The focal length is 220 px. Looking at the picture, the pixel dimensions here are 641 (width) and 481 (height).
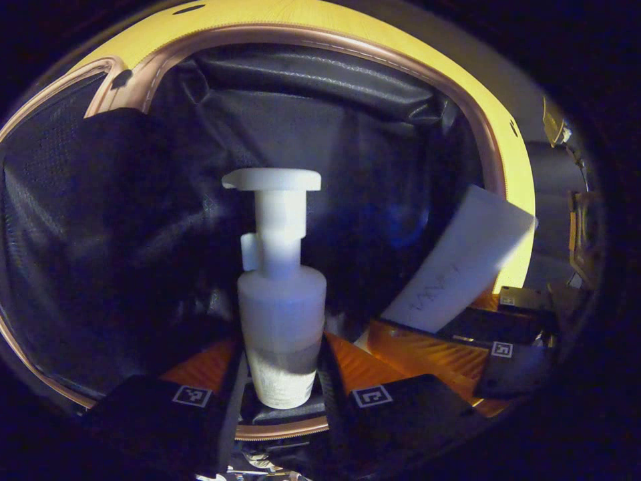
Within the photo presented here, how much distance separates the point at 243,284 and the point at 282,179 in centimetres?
5.5

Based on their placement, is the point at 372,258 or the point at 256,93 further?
the point at 372,258

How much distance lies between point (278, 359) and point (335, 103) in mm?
186

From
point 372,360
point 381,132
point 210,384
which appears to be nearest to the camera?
point 210,384

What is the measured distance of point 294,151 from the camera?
0.428 feet

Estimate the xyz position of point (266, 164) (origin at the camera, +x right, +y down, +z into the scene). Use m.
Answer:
(-0.033, -0.054, 0.125)

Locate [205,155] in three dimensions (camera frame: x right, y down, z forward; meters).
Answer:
(-0.067, -0.059, 0.107)

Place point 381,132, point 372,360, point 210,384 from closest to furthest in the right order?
point 210,384, point 372,360, point 381,132

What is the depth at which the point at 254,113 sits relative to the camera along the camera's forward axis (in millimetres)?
114

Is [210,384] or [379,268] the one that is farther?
[379,268]

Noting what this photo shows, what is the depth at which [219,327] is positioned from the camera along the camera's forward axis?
0.418ft

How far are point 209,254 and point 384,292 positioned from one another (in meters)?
0.133

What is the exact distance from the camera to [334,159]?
142mm

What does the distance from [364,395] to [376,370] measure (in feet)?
0.079

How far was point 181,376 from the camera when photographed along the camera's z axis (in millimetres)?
65

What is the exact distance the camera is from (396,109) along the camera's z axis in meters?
0.131

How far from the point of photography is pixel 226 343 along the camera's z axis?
0.107 meters

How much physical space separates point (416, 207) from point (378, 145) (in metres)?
0.064

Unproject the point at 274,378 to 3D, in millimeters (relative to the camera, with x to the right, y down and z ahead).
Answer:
(-23, 90, 98)

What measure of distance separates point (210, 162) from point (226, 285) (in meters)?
0.088

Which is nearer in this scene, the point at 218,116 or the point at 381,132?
the point at 218,116

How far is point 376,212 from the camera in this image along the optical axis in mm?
158

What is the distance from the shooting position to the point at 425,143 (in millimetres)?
155
